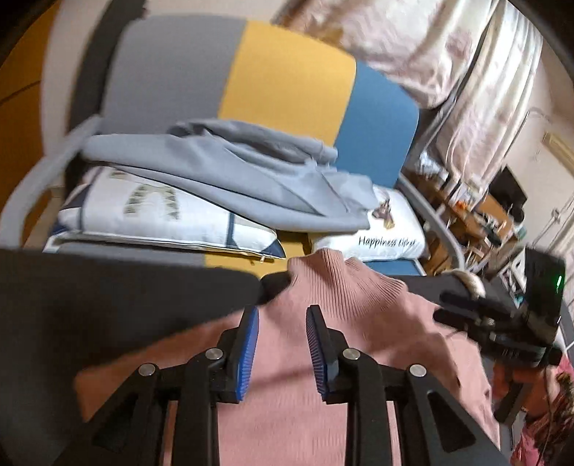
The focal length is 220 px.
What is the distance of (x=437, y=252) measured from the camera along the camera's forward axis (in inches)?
37.03

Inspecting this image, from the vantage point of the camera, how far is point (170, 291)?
0.631 ft

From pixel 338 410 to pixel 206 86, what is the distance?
27.45 inches

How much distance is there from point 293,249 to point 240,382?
20.15 inches

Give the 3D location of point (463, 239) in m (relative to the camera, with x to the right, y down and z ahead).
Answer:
(1.040, 0.017, 1.032)

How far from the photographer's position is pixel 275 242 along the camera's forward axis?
491 mm

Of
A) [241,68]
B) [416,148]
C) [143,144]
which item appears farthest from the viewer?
[416,148]

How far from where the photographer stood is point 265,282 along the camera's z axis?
254mm

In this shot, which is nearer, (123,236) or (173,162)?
(123,236)

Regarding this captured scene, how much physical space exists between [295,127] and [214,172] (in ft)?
1.038

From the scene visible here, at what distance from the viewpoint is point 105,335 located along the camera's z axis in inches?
5.23

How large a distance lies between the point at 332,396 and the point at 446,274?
55.7 centimetres

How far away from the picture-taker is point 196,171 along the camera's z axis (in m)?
0.424

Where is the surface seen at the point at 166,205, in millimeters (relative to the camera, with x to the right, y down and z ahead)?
(-228, -56, 384)

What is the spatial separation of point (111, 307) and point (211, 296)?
0.340 ft

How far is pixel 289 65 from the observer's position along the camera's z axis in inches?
20.33

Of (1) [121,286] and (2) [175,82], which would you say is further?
(2) [175,82]

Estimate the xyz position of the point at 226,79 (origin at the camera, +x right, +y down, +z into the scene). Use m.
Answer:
(-0.159, -0.420, 0.494)

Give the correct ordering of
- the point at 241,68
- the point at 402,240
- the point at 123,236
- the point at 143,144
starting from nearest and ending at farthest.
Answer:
the point at 123,236, the point at 143,144, the point at 241,68, the point at 402,240

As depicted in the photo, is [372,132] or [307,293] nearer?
[307,293]

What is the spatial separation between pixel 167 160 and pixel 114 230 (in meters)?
0.181

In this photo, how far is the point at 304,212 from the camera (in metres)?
0.507

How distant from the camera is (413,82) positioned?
2.287ft
